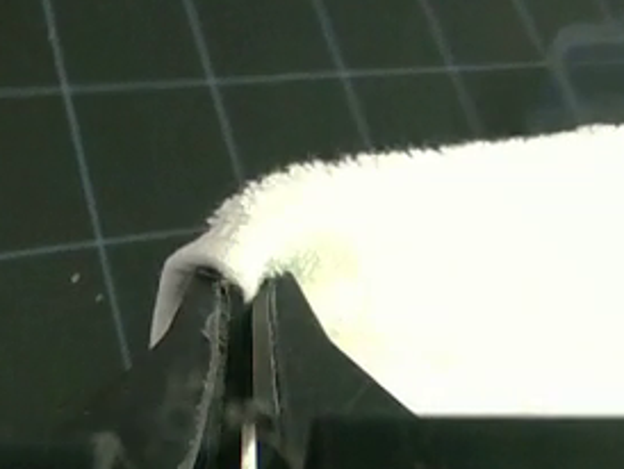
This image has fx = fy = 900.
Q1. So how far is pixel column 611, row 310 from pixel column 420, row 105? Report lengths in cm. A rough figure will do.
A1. 48 centimetres

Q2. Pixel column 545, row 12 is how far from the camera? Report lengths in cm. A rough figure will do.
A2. 80 centimetres

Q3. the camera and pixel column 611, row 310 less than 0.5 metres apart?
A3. Yep

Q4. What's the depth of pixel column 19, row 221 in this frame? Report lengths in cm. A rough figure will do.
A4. 52 centimetres

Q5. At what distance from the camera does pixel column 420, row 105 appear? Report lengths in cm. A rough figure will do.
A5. 69 centimetres

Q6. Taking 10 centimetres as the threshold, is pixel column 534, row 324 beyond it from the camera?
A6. Yep

